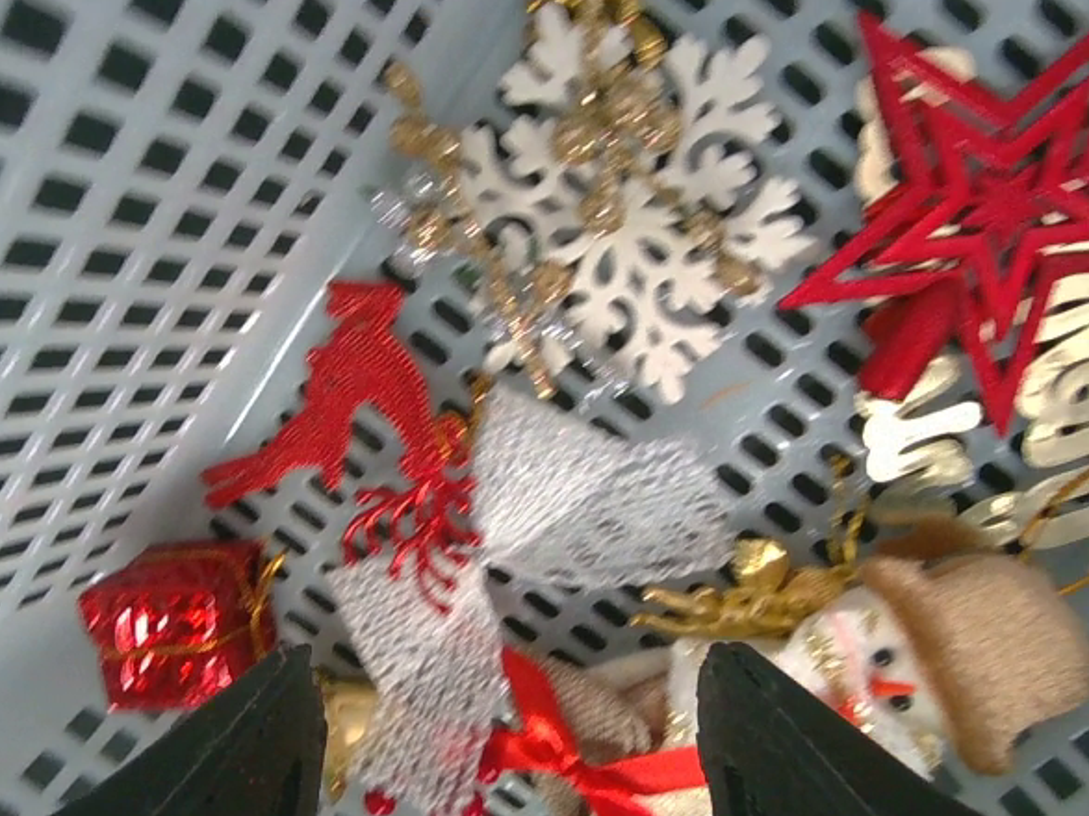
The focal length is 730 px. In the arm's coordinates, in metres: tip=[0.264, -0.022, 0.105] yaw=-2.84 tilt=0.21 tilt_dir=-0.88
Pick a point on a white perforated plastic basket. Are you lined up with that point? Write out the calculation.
White perforated plastic basket: at (140, 158)
Spot straight below the gripper: (535, 490)
Gap right in the picture ≈ -0.059 m
Gap up in the picture ≈ 0.069 m
Picture right, in the arm's axes = (cos(yaw), sin(yaw)) = (cos(-2.84), sin(-2.84)) = (-0.955, -0.297)
Picture up, in the arm's axes = (-sin(yaw), cos(yaw)) = (0.297, -0.955)
Move = gap right × picture right + gap up × picture up = -0.059 × (-0.955, -0.297) + 0.069 × (0.297, -0.955) = (0.077, -0.048) m
Goal = tip + move = (0.264, -0.022) + (0.077, -0.048) = (0.341, -0.070) m
Length of the move = √(0.077² + (-0.048)²) = 0.091 m
Lined up (within 0.02 m)? 0.091 ≥ 0.02, so no
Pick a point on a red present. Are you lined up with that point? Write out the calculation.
Red present: at (182, 622)
Spot straight below the gripper: (535, 490)
Gap right in the picture ≈ -0.080 m
Gap up in the picture ≈ -0.028 m
Picture right, in the arm's axes = (cos(yaw), sin(yaw)) = (cos(-2.84), sin(-2.84)) = (-0.955, -0.297)
Picture up, in the arm's axes = (-sin(yaw), cos(yaw)) = (0.297, -0.955)
Move = gap right × picture right + gap up × picture up = -0.080 × (-0.955, -0.297) + (-0.028) × (0.297, -0.955) = (0.068, 0.051) m
Goal = tip + move = (0.264, -0.022) + (0.068, 0.051) = (0.332, 0.029) m
Length of the move = √(0.068² + 0.051²) = 0.085 m
Lined up (within 0.02 m)? 0.085 ≥ 0.02, so no
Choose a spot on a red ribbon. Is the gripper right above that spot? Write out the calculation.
Red ribbon: at (544, 748)
Spot straight below the gripper: (535, 490)
Gap right in the picture ≈ 0.003 m
Gap up in the picture ≈ -0.063 m
Picture right, in the arm's axes = (cos(yaw), sin(yaw)) = (cos(-2.84), sin(-2.84)) = (-0.955, -0.297)
Picture up, in the arm's axes = (-sin(yaw), cos(yaw)) = (0.297, -0.955)
Move = gap right × picture right + gap up × picture up = 0.003 × (-0.955, -0.297) + (-0.063) × (0.297, -0.955) = (-0.022, 0.059) m
Goal = tip + move = (0.264, -0.022) + (-0.022, 0.059) = (0.242, 0.037) m
Length of the move = √((-0.022)² + 0.059²) = 0.063 m
Lined up (within 0.02 m)? 0.063 ≥ 0.02, so no
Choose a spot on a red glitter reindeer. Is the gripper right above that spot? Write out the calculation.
Red glitter reindeer: at (362, 368)
Spot straight below the gripper: (535, 490)
Gap right in the picture ≈ -0.041 m
Gap up in the picture ≈ 0.027 m
Picture right, in the arm's axes = (cos(yaw), sin(yaw)) = (cos(-2.84), sin(-2.84)) = (-0.955, -0.297)
Picture up, in the arm's axes = (-sin(yaw), cos(yaw)) = (0.297, -0.955)
Move = gap right × picture right + gap up × picture up = -0.041 × (-0.955, -0.297) + 0.027 × (0.297, -0.955) = (0.047, -0.014) m
Goal = tip + move = (0.264, -0.022) + (0.047, -0.014) = (0.311, -0.036) m
Length of the move = √(0.047² + (-0.014)²) = 0.049 m
Lined up (within 0.02 m)? 0.049 ≥ 0.02, so no
